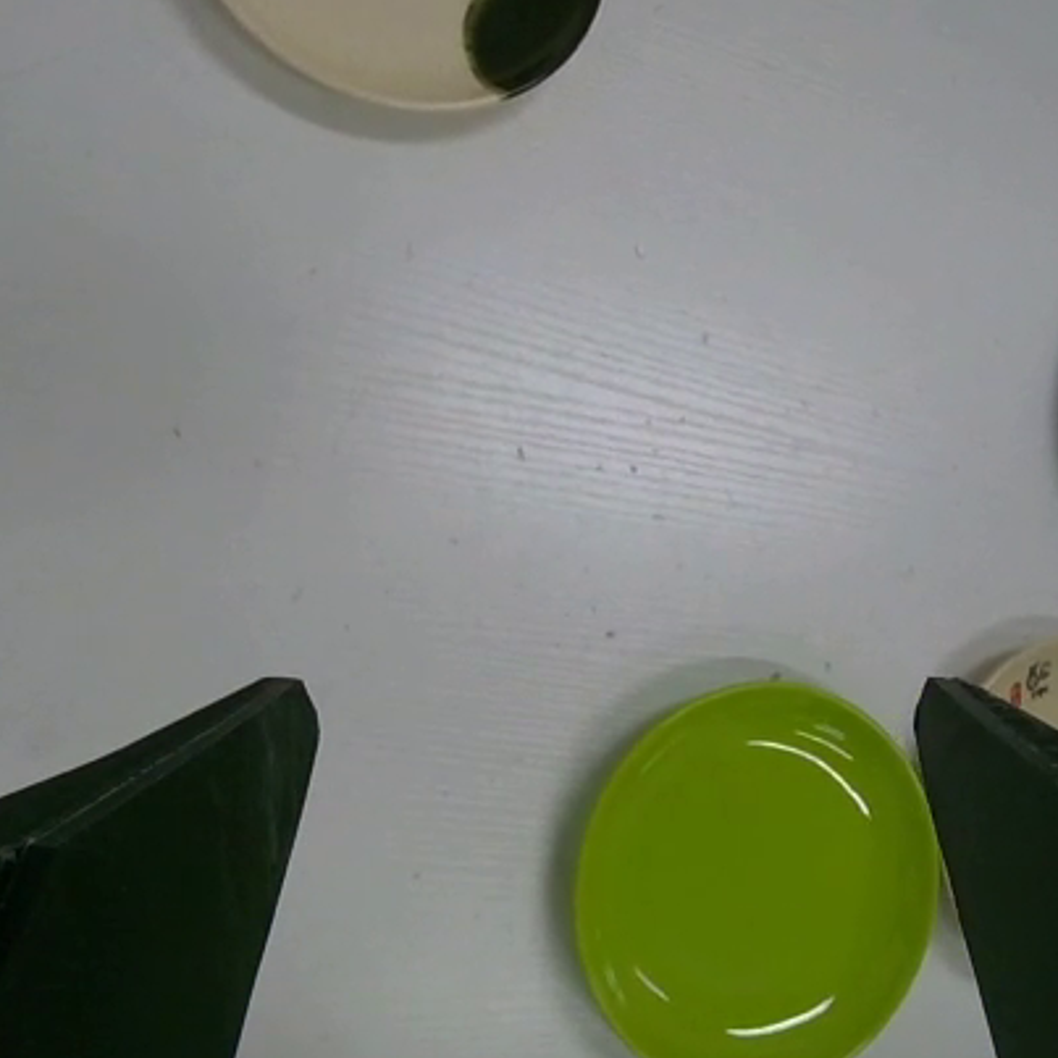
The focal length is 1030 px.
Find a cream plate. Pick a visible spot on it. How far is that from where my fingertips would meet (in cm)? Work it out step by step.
Where the fingertips would meet: at (609, 699), depth ≈ 14.9 cm
Cream plate: at (395, 22), depth ≈ 35.7 cm
Ahead = object depth - fingertip depth = 35.7 - 14.9 = 20.8 cm
Right of the fingertips ≈ -8.4 cm
Down from the fingertips ≈ -21.4 cm
Distance = √(ahead² + right² + down²) = √(20.8² + (-8.4)² + (-21.4)²) = 31.0 cm
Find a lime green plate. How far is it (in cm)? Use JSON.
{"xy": [762, 859], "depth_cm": 38.7}
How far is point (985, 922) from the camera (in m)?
0.124
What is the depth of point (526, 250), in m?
0.374
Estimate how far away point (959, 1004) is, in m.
0.423
